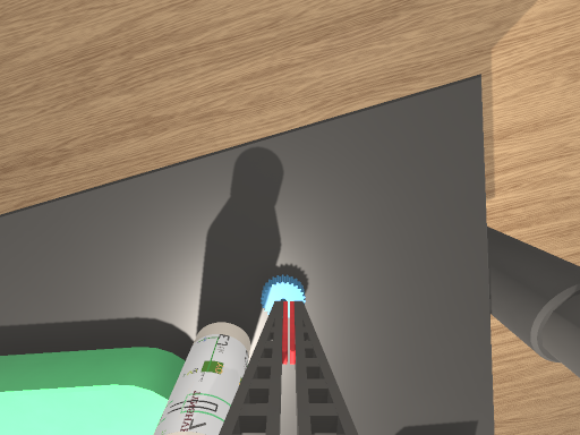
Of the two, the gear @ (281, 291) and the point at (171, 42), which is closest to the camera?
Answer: Of the gear @ (281, 291) and the point at (171, 42), nearest the camera position is the gear @ (281, 291).
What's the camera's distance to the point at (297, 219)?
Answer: The range from the camera to the point at (297, 219) is 207 millimeters.
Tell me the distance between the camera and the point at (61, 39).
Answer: The distance between the lens and the point at (61, 39) is 827 millimeters.
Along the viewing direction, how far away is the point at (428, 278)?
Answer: The point at (428, 278) sits 227 millimeters from the camera.
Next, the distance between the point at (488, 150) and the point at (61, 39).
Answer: distance from the point at (488, 150) to the point at (61, 39) is roughly 1559 millimeters
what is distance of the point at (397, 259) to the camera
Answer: The distance from the camera to the point at (397, 259) is 220 millimeters.
